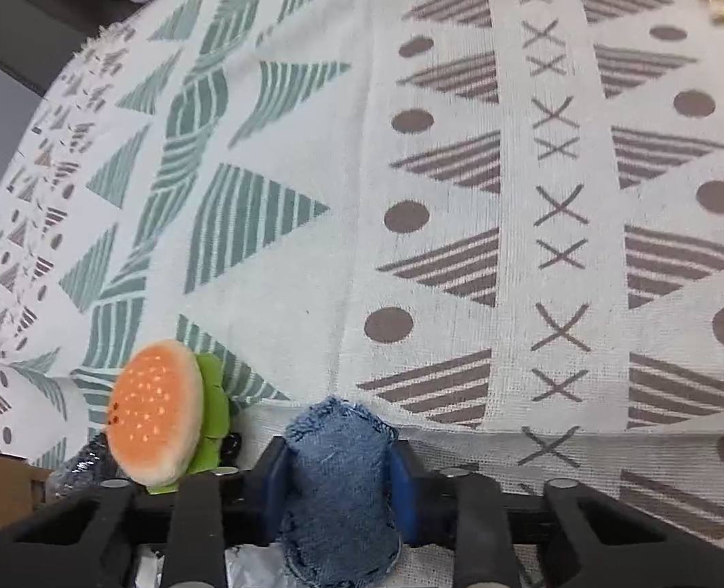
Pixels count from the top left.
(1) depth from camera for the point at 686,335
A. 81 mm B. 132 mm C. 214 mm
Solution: B. 132 mm
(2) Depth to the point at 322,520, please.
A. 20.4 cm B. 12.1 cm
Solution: B. 12.1 cm
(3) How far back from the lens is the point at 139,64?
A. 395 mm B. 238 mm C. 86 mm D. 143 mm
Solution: A. 395 mm
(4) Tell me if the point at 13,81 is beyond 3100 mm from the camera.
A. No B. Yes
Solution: A. No
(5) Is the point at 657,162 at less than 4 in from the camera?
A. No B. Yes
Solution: A. No
